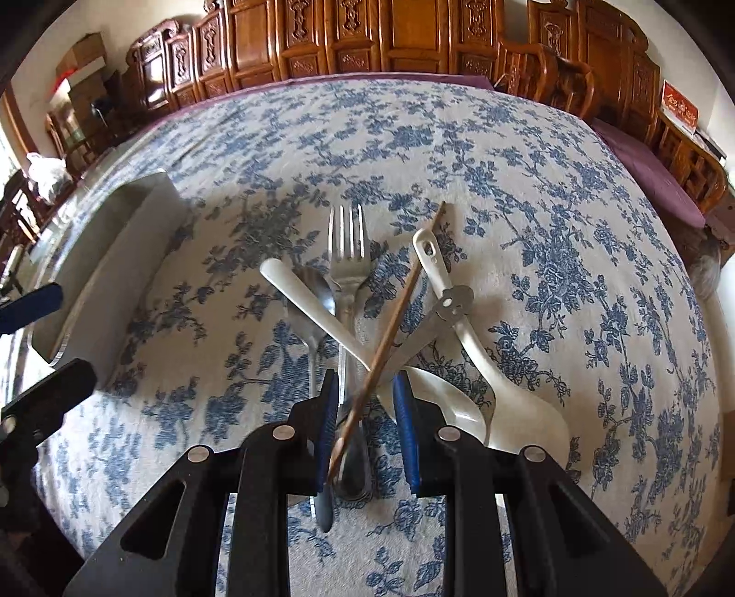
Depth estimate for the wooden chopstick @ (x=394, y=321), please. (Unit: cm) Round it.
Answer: 16
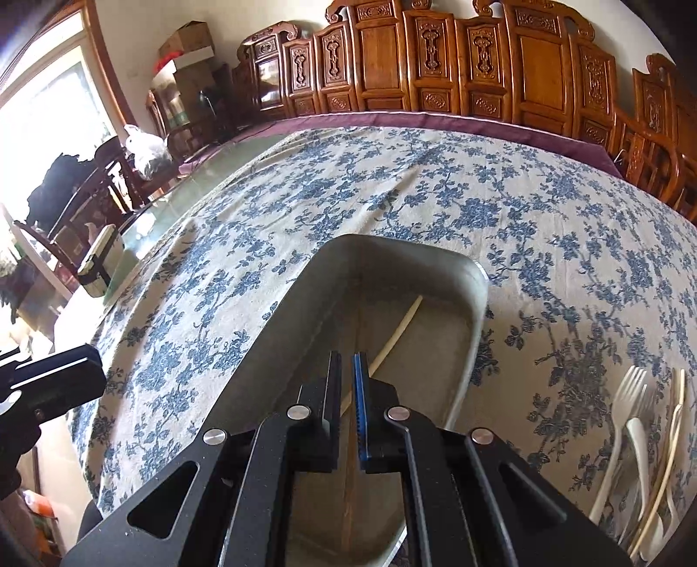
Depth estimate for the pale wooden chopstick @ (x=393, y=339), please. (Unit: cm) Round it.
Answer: 20
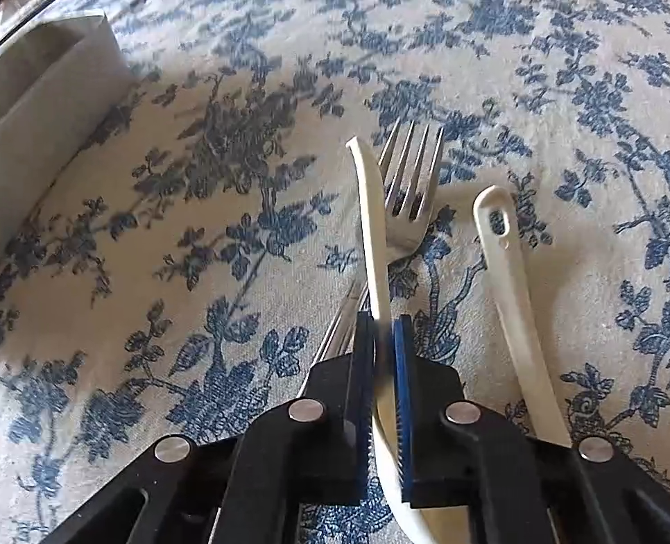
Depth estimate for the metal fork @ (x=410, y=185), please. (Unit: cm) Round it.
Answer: 17
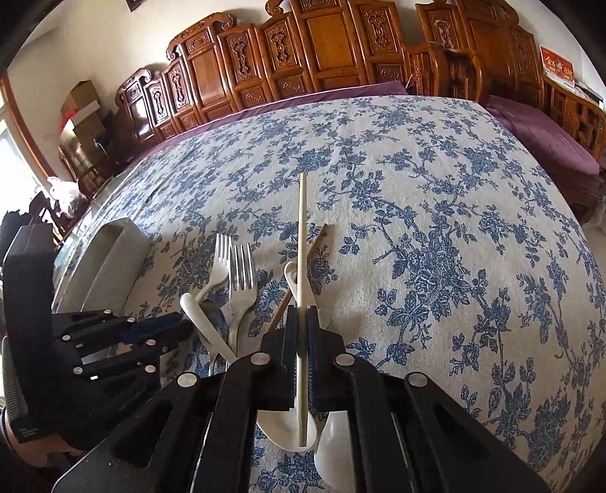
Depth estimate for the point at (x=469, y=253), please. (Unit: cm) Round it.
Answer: 16
